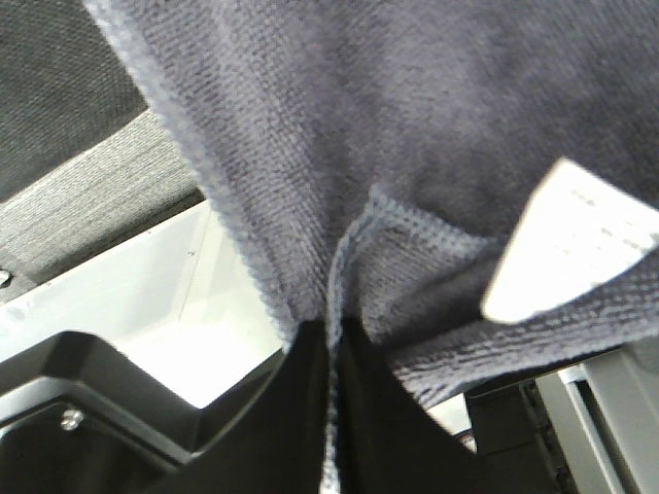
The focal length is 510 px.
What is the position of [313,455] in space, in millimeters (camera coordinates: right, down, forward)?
(-2, 31, 68)

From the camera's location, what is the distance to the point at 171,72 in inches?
5.15

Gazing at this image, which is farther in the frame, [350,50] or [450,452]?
[350,50]

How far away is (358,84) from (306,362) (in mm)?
74

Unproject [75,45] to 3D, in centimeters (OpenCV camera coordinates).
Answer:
(-7.9, -5.6, 16.1)

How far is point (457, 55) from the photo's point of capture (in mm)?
131

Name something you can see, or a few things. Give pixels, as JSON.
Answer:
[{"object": "white label", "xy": [571, 241]}]

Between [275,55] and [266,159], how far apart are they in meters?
0.03

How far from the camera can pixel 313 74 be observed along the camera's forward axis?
0.432 feet

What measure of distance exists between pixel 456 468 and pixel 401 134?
8.7 cm

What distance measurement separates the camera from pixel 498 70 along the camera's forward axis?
0.13 m

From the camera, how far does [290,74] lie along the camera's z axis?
13.1 cm

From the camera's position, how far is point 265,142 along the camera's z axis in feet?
0.43

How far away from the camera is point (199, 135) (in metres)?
0.13

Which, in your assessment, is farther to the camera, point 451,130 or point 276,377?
point 451,130

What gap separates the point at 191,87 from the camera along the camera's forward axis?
13.1 centimetres

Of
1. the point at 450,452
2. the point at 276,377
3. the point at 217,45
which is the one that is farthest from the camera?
the point at 217,45
